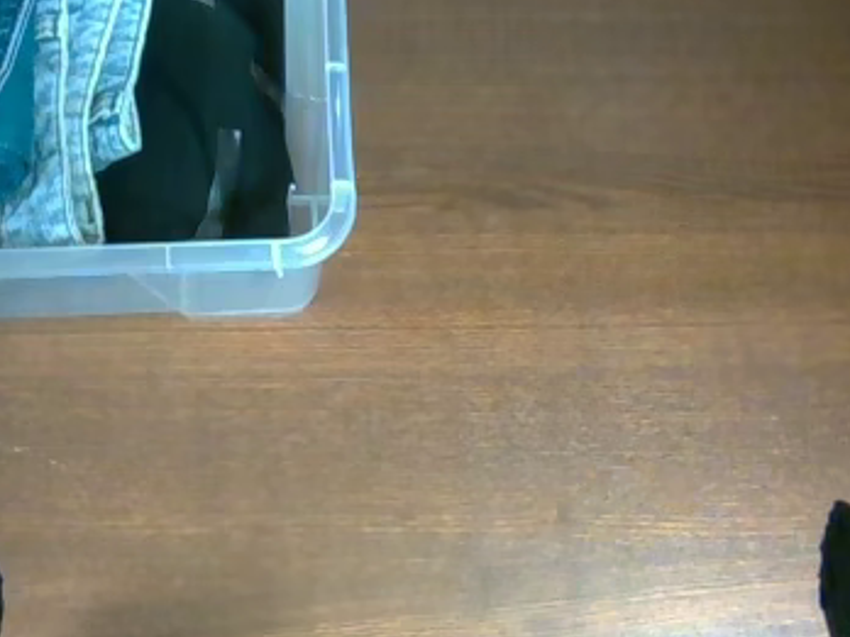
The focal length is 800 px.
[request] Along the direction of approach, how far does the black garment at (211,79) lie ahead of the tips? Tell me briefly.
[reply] Around 13 in forward.
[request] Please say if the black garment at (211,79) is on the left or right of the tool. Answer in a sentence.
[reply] Pretty sure it's left.
